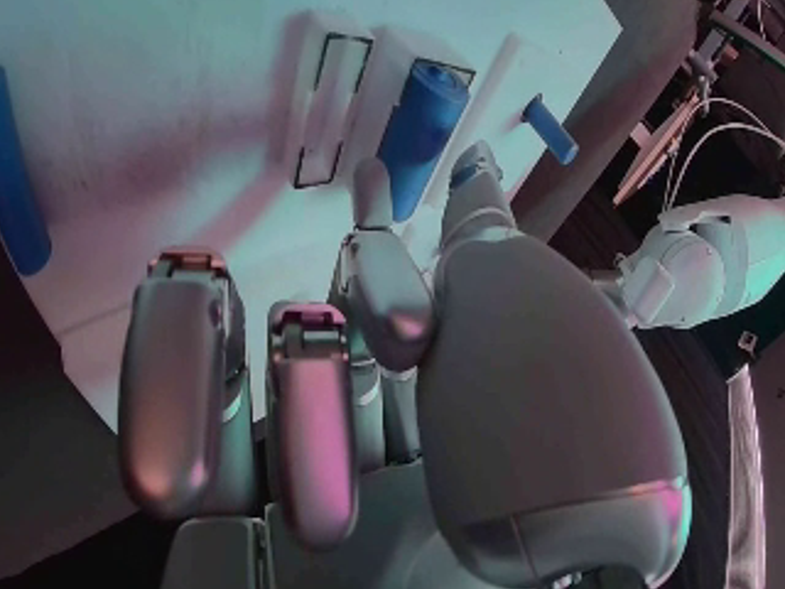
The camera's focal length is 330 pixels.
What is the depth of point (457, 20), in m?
0.133
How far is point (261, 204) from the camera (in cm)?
13.3
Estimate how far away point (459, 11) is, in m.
0.129
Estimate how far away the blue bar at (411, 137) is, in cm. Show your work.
Real size ~ 2.5 cm
Edge pixels: (385, 126), (442, 150)
Apparent size = sqrt((442 - 385)**2 + (150 - 126)**2) = 62 px
Distance from the camera = focal length * real size / apparent size = 330 * 2.5 / 62 = 13.3 cm
